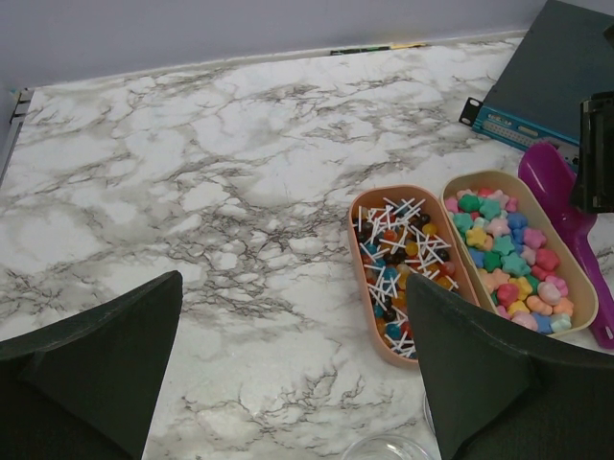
Operator: the surface at column 328, row 401 vs the surface at column 361, row 103, which is further away
Robot: the surface at column 361, row 103
Operator: the depth at the surface at column 74, row 361? A rough figure will do.
Robot: 8 cm
Operator: Is it more than 30 cm from the camera to the surface at column 187, row 306?
Robot: yep
